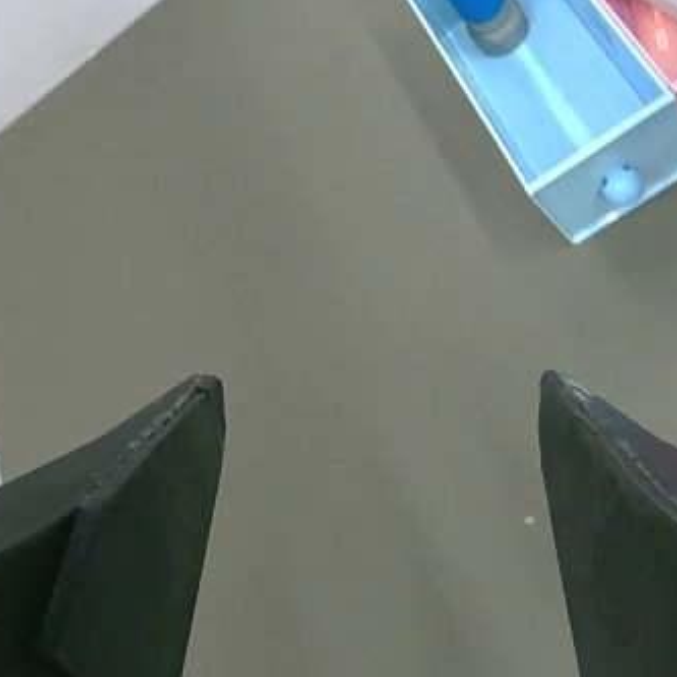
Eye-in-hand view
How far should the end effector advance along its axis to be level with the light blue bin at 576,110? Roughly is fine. roughly 276mm
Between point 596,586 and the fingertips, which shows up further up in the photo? the fingertips
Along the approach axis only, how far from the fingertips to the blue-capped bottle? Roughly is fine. roughly 318mm
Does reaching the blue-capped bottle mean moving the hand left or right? right
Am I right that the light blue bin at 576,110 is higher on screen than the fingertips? yes
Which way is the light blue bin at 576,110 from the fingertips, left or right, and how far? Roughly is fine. 108mm right
